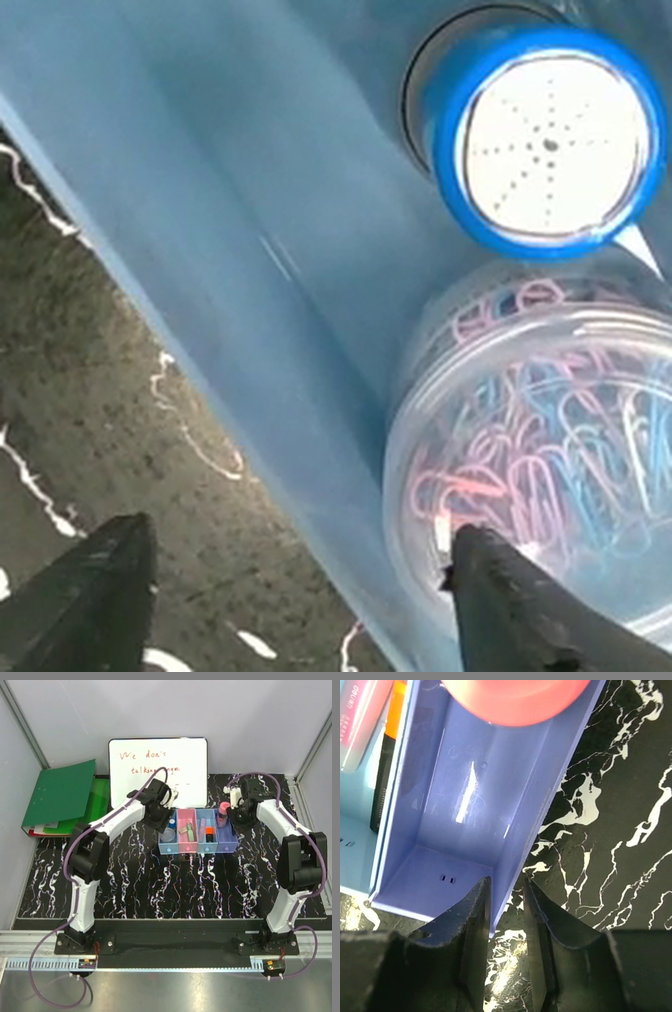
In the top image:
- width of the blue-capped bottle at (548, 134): 28 millimeters.
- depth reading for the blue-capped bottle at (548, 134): 118 millimeters.
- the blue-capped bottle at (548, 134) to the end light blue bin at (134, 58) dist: 82 millimeters.
